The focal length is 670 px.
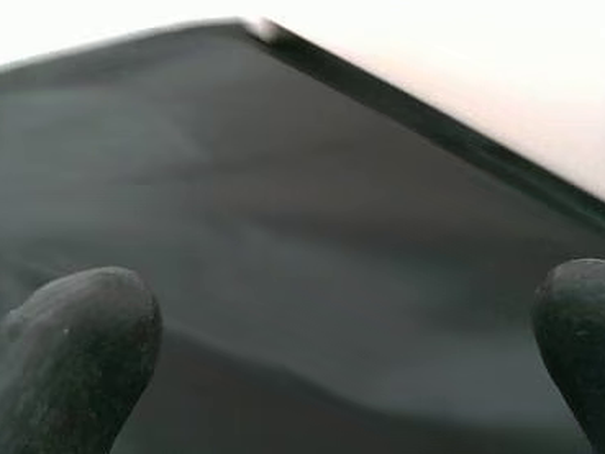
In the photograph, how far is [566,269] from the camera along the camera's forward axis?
100 mm

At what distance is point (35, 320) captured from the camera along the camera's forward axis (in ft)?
0.243

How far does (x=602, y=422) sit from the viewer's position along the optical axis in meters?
0.082

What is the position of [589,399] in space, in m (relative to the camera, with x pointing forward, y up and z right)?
(0.085, -0.022, 0.037)

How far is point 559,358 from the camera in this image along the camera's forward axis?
0.307ft

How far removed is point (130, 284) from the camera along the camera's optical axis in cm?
9.4

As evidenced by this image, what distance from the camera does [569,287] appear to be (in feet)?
0.309

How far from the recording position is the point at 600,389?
0.270ft

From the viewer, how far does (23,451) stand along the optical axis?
0.197 feet

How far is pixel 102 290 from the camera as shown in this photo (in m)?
0.085
